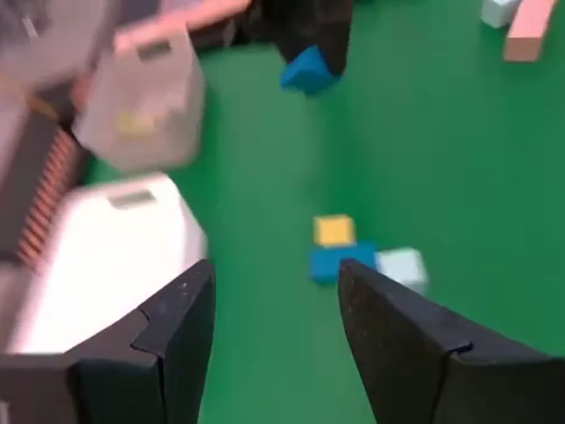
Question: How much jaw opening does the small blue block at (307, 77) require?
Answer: approximately 33 mm

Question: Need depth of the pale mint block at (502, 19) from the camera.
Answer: approximately 432 mm

